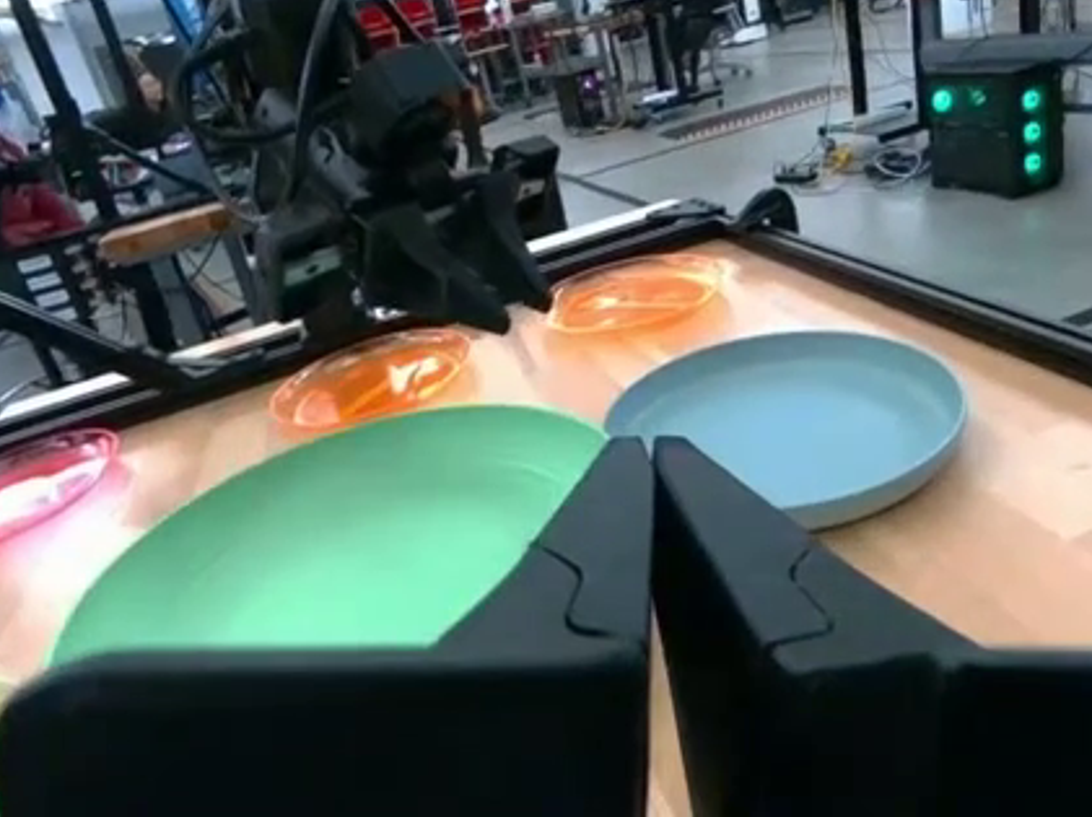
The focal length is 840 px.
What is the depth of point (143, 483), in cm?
59.3
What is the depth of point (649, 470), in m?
0.093
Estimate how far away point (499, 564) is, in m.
0.391
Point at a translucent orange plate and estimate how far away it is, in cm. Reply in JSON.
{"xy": [641, 294], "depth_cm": 69.9}
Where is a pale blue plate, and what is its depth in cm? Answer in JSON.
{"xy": [826, 411], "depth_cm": 46.4}
